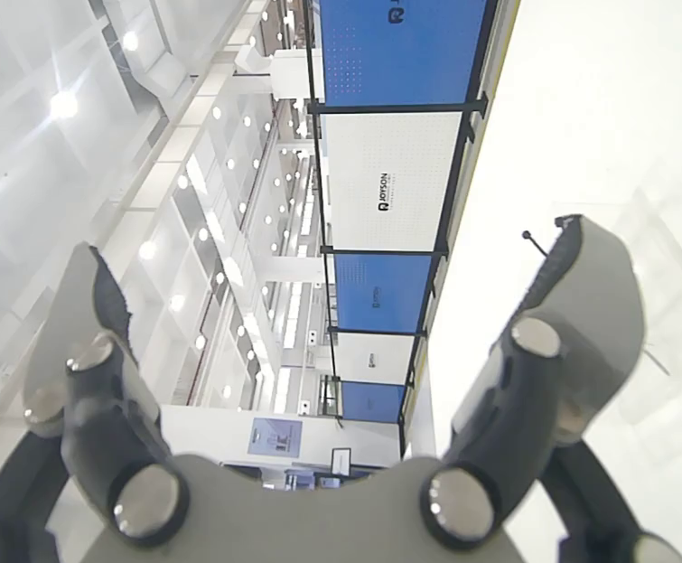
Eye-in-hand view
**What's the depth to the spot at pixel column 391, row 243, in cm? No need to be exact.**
351 cm

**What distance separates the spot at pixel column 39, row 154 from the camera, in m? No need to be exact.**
3.34 m

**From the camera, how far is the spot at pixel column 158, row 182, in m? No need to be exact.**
4.58 m

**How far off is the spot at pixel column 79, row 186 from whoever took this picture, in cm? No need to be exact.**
386 cm

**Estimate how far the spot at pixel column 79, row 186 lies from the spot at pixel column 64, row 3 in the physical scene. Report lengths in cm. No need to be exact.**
169 cm

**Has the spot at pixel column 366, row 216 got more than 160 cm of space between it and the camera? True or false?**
true

